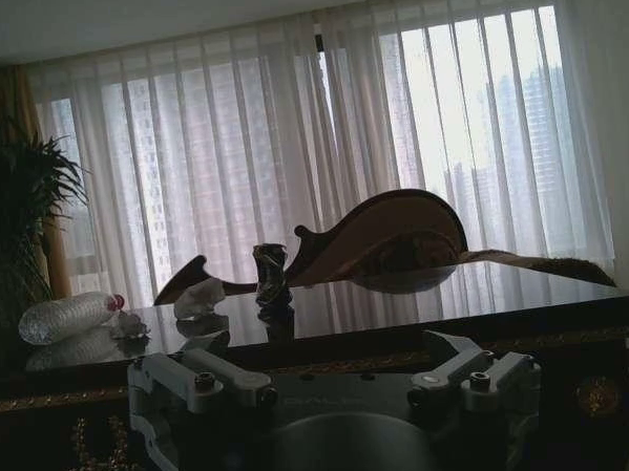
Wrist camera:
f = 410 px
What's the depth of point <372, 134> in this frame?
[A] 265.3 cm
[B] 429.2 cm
A
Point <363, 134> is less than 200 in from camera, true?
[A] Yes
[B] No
A
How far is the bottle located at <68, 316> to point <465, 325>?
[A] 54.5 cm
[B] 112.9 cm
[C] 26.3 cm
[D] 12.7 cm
A
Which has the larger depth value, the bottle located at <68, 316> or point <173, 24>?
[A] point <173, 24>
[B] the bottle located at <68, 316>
A
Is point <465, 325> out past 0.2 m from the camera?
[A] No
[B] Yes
B
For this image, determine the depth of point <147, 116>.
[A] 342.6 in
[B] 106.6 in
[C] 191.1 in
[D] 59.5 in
B
